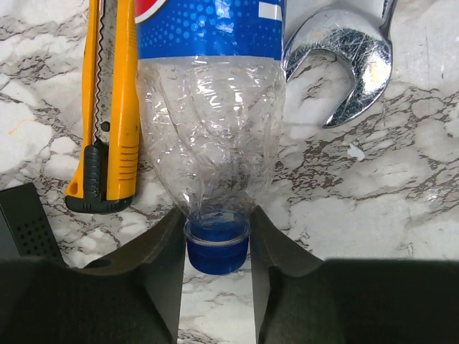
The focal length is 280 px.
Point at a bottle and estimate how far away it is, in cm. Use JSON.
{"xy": [211, 75], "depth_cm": 9.1}
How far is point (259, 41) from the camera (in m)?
0.091
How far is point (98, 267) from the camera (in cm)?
6.9
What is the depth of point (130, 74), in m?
0.135
